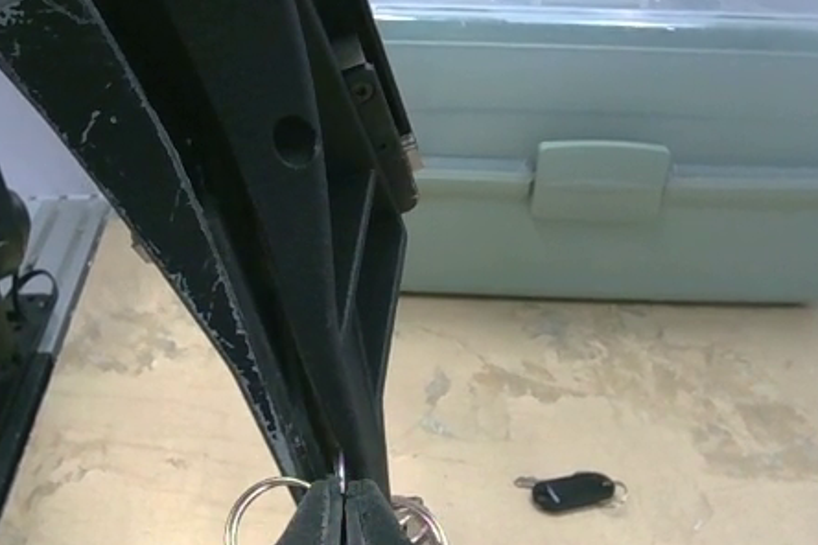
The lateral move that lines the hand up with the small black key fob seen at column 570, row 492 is 12.2 cm right.
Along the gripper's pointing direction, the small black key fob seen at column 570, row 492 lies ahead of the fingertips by 15.3 cm.
